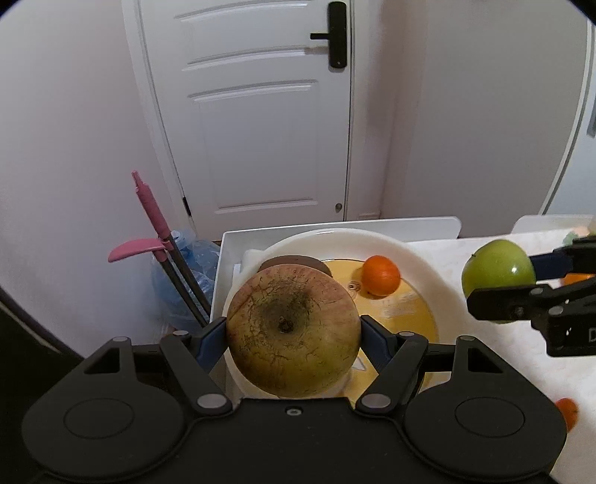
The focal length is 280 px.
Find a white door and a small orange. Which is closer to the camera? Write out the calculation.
White door: pixel (260, 111), depth ≈ 97.3 cm
Small orange: pixel (381, 274), depth ≈ 23.5 cm
Compare the depths: 23.5 < 97.3
Answer: small orange
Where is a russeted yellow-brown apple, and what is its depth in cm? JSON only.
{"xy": [294, 328], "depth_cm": 12.1}
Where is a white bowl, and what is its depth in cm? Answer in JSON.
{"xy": [417, 257], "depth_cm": 25.1}
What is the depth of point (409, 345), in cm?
9.1
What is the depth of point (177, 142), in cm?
102.1
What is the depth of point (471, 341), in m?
0.08
